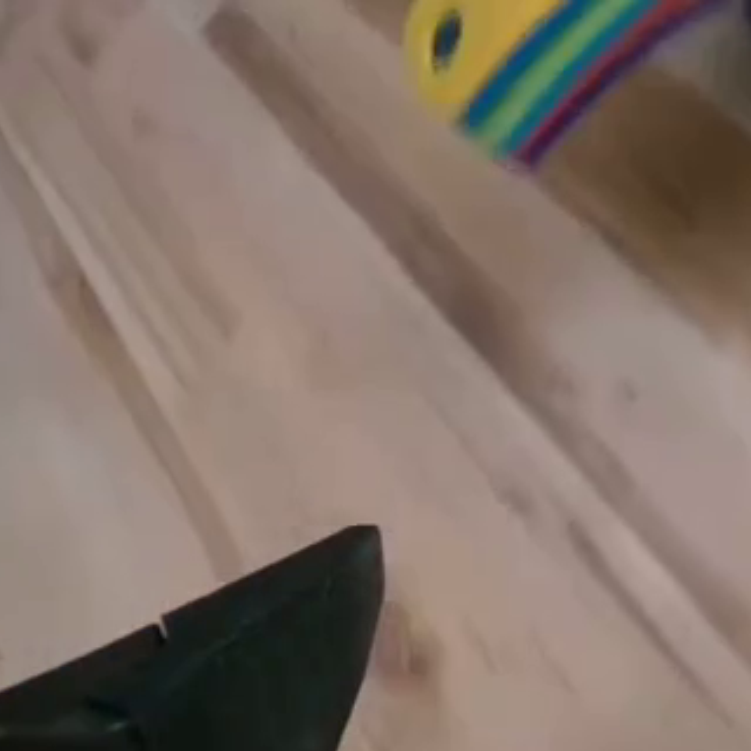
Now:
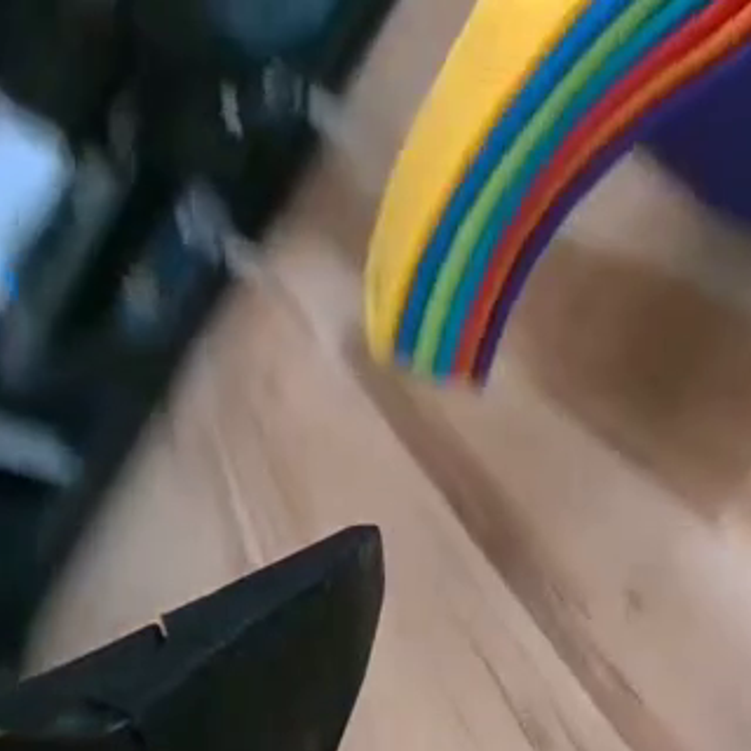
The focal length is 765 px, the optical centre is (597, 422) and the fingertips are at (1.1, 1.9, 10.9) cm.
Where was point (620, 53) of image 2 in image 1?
out of view
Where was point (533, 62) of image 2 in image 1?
out of view
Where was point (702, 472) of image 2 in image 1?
[708, 293]
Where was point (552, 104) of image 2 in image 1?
out of view
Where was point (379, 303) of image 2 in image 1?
[443, 55]
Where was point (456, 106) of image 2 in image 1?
out of view
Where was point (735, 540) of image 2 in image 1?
[736, 359]
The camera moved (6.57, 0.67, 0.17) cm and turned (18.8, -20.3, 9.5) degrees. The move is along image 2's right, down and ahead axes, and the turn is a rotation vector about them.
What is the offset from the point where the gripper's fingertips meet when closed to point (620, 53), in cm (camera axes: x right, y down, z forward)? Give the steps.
Match in image 1: out of view, so can't triangulate
Estimated depth ≈ 12.1 cm
Right of the camera = (x - centre x) · depth / focal length = (620 - 597) · 12.1 / 765 = 0.4 cm
Down from the camera = (y - centre y) · depth / focal length = (53 - 422) · 12.1 / 765 = -5.8 cm
Offset = (right, down, depth) - fingertips = (0.4, -5.8, 12.1) - (1.1, 1.9, 10.9) = (-0.7, -7.7, 1.2) cm
Between the fingers? no
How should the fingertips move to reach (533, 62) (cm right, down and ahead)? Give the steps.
Match in image 1: out of view, so can't triangulate
Estimated depth ≈ 12.5 cm
Right of the camera = (x - centre x) · depth / focal length = (533 - 597) · 12.5 / 765 = -1.0 cm
Down from the camera = (y - centre y) · depth / focal length = (62 - 422) · 12.5 / 765 = -5.9 cm
Offset = (right, down, depth) - fingertips = (-1.0, -5.9, 12.5) - (1.1, 1.9, 10.9) = (-2.1, -7.8, 1.6) cm
Between the fingers? no
